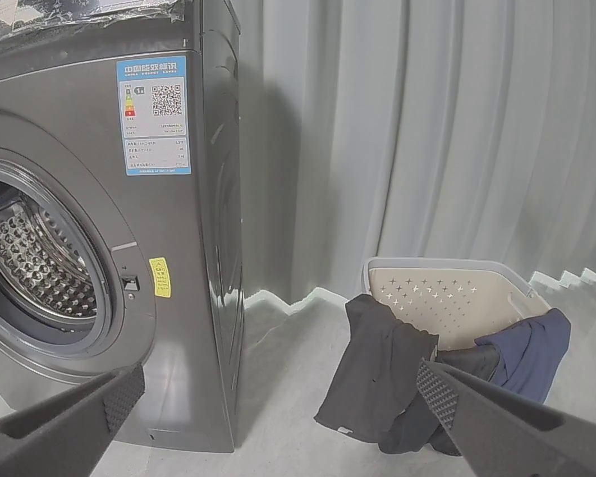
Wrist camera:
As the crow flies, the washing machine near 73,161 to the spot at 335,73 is 73.0 cm.
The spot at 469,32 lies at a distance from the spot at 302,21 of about 54.8 cm.
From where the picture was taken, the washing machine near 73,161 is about 24.6 cm away.
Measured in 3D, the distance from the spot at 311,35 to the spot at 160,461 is 105.3 cm.
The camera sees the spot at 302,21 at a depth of 61.8 cm.
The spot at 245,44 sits 64.9 cm from the camera.
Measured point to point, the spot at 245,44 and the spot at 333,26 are 25.0 cm apart.
